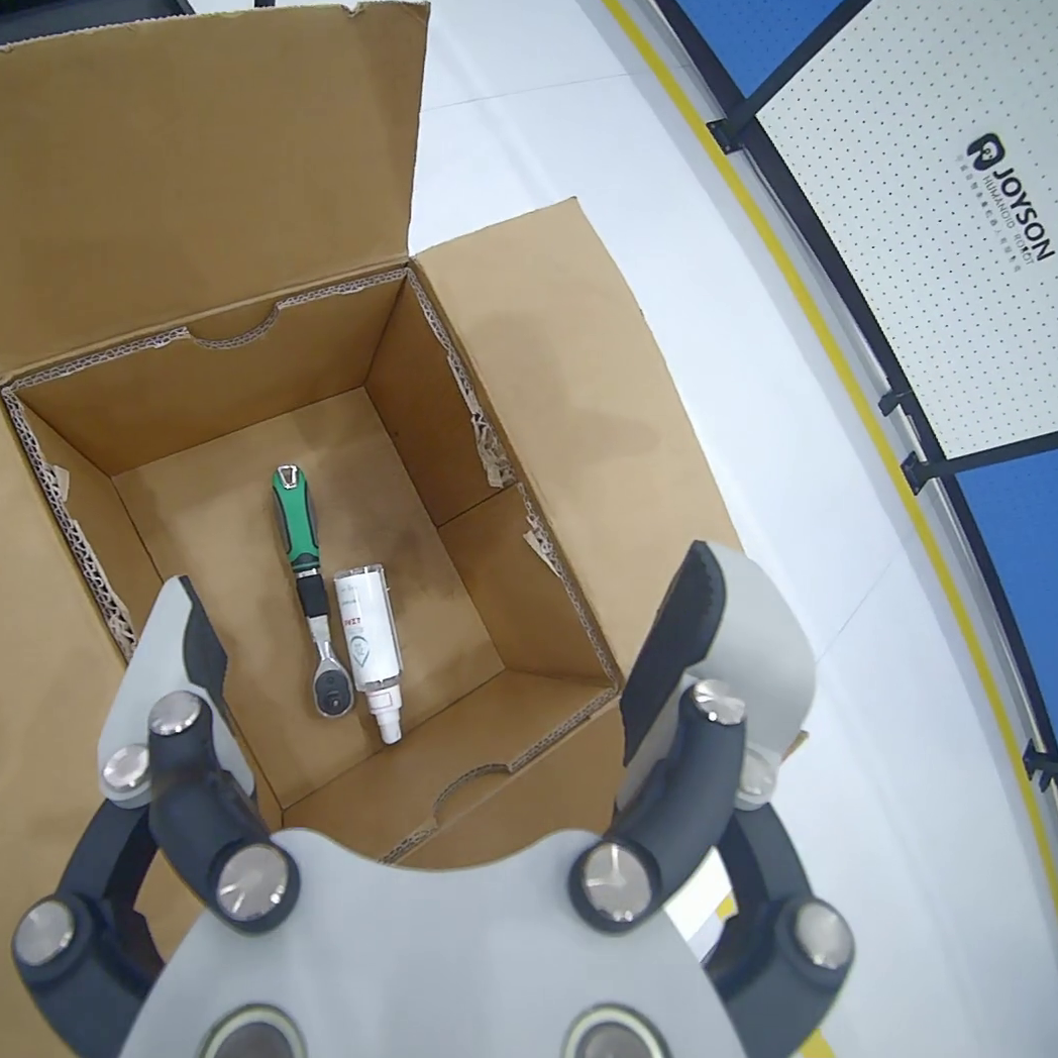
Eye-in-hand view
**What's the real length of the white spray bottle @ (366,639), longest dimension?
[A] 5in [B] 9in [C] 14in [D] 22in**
A

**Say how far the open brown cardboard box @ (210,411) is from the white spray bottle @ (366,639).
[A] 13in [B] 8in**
B

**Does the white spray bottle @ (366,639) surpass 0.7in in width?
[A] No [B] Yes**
B

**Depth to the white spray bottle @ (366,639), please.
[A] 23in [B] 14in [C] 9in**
B

